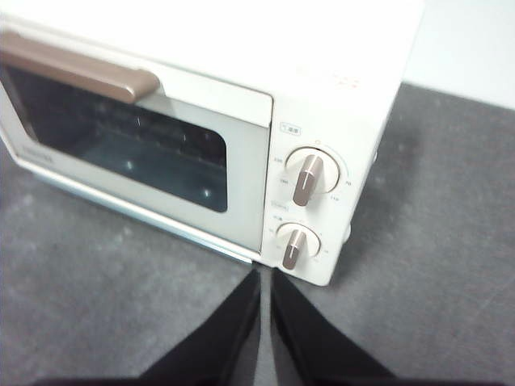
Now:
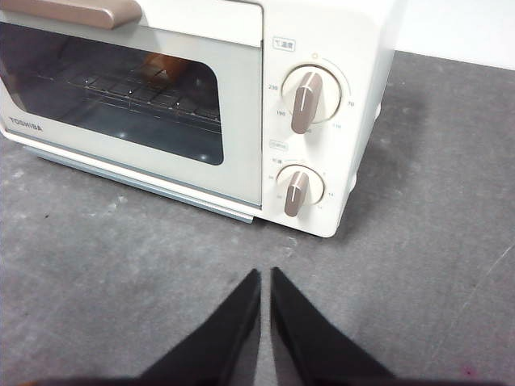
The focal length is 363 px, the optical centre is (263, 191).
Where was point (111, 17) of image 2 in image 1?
[132, 94]
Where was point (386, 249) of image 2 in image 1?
[376, 294]
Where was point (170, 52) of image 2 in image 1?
[184, 117]
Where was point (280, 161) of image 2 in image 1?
[280, 219]
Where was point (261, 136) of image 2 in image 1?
[264, 196]
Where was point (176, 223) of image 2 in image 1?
[179, 259]
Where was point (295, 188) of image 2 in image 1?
[293, 248]
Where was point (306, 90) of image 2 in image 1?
[308, 174]
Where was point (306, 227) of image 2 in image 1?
[301, 275]
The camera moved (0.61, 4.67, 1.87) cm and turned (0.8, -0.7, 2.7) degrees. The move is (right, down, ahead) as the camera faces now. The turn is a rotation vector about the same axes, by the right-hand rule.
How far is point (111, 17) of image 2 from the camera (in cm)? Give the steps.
In image 1: (132, 94)
Lens distortion: small
Corrected for the turn = (132, 94) rotated by (-0.8, 0.7, -2.7) degrees = (133, 106)
Shift in y = 106 − 17 = 89 px
Pixels from centre = 106 − 191 = -85 px
Depth = (focal length × move down − pixels from centre × move ahead) ÷ shift = (363 × 4.67 − (-85) × 1.87) ÷ 89 = (1695.21 − (-158.95)) ÷ 89 = 1854.16 ÷ 89 = 20.8 cm
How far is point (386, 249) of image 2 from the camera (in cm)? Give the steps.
In image 1: (376, 294)
Lens distortion: small
Corrected for the turn = (376, 294) rotated by (-0.8, 0.7, -2.7) degrees = (386, 294)
Shift in y = 294 − 249 = 45 px
Pixels from centre = 294 − 191 = 103 px
Depth = (focal length × move down − pixels from centre × move ahead) ÷ shift = (363 × 4.67 − 103 × 1.87) ÷ 45 = (1695.21 − 192.61) ÷ 45 = 1502.6 ÷ 45 = 33.4 cm
